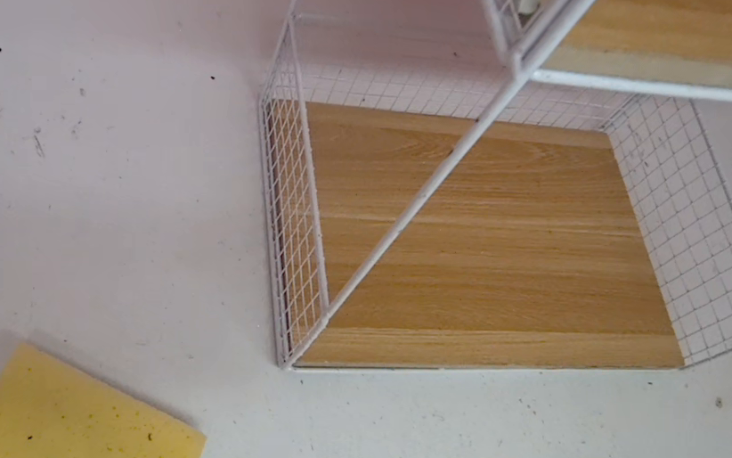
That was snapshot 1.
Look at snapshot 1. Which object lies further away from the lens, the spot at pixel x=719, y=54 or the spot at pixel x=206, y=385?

the spot at pixel x=206, y=385

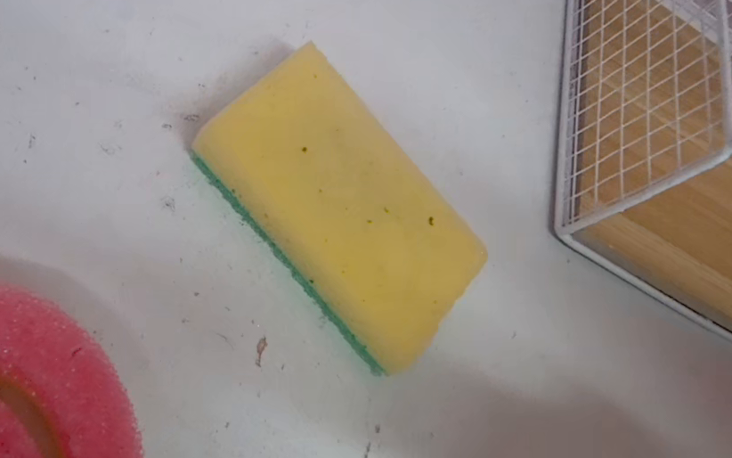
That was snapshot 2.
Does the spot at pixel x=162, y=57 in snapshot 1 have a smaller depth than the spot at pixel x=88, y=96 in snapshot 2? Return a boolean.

false

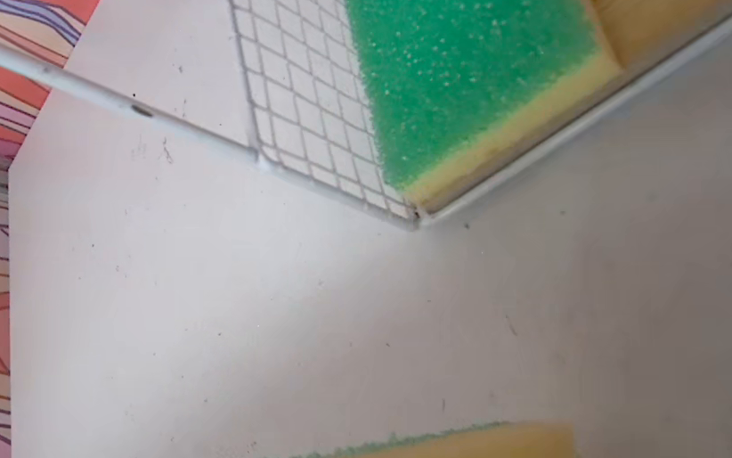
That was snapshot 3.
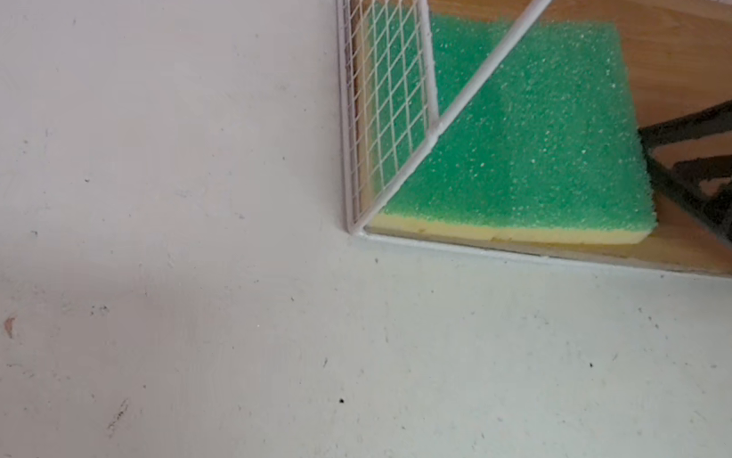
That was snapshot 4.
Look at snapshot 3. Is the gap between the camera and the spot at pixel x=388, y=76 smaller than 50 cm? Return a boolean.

true

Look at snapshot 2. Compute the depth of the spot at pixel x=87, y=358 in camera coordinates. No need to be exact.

15 cm

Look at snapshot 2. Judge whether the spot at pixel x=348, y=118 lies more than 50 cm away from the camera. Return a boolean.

false

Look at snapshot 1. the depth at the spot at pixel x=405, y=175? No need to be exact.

46 cm

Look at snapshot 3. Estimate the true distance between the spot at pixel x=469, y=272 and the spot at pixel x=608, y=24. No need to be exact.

8 cm

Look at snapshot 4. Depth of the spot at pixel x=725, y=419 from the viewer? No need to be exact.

35 cm

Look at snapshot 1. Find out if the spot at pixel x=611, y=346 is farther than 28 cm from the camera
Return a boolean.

true

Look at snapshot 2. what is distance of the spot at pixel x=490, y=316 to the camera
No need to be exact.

29 cm

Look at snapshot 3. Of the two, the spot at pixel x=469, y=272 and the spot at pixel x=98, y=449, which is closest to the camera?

the spot at pixel x=469, y=272

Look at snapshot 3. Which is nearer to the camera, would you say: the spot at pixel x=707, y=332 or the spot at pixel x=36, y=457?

the spot at pixel x=707, y=332

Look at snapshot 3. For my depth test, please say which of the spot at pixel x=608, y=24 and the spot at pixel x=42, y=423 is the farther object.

the spot at pixel x=42, y=423

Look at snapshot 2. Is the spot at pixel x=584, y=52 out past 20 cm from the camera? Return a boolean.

true

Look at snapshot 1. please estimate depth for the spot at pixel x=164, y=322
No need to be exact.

35 cm

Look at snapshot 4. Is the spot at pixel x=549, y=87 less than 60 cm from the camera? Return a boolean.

true

